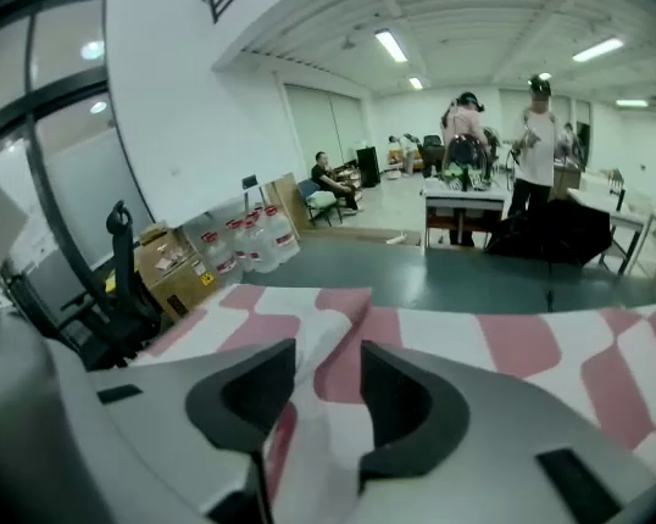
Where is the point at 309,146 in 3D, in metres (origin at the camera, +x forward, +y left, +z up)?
(3.311, 0.386, 2.314)

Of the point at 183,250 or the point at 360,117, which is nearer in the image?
the point at 183,250

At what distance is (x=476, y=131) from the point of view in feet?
3.43

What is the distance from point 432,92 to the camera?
376.1 centimetres

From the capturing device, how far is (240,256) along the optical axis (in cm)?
178.0

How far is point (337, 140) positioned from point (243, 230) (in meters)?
3.83

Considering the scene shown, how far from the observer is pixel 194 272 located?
4.101ft

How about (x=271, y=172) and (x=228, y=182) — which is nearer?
(x=228, y=182)

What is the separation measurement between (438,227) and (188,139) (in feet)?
9.08

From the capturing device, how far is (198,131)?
1575 millimetres

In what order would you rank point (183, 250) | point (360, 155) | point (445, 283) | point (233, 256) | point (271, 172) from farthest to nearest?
1. point (360, 155)
2. point (271, 172)
3. point (233, 256)
4. point (183, 250)
5. point (445, 283)

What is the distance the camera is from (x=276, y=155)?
8.431 feet

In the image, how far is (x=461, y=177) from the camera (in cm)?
110.3

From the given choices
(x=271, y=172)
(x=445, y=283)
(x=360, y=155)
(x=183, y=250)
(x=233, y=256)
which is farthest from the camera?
(x=360, y=155)

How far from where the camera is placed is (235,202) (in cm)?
184.6

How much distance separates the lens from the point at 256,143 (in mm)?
2242

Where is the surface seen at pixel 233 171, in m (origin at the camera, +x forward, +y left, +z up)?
(2.061, 1.218, 1.154)

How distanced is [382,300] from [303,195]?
2.26 metres

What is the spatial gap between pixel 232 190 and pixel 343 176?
2.49 m

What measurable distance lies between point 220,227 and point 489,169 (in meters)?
2.48

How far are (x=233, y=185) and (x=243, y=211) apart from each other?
507 mm

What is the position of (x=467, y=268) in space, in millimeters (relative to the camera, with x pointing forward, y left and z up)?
(1168, -1026, -60)

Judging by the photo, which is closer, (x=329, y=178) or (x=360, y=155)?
(x=329, y=178)
